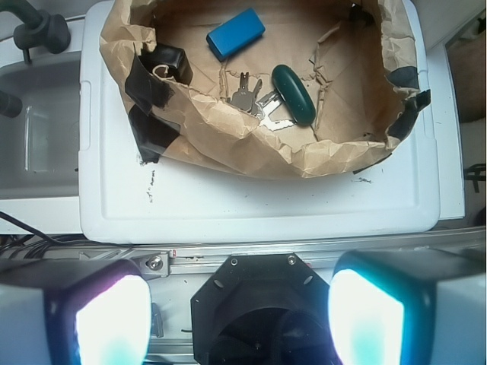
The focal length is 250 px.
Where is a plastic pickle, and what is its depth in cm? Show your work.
Pixel: (294, 93)
Edge pixels: (277, 65), (311, 124)
Size in pixels = √((311 - 277)² + (124 - 65)²) = 68 px
Physical size ≈ 7.4 cm
Depth = focal length · physical size / size in pixels = 250 · 7.4 / 68 = 27.2 cm
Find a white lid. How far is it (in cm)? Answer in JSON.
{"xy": [266, 206], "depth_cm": 28.0}
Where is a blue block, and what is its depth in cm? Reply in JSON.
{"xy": [234, 34], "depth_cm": 27.0}
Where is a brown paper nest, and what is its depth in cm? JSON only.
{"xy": [229, 145], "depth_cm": 18.1}
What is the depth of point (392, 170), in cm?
27.9
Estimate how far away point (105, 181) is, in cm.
28.5
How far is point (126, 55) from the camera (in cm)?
17.5
